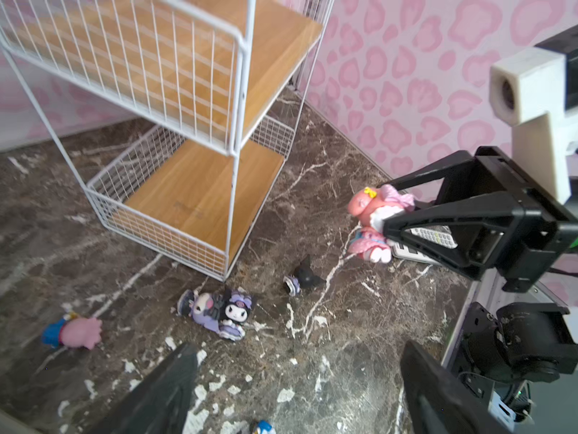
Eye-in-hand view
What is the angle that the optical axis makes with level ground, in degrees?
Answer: 52 deg
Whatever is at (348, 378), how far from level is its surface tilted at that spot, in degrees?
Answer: 0 deg
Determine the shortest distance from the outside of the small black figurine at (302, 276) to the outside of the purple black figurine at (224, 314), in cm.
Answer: 6 cm
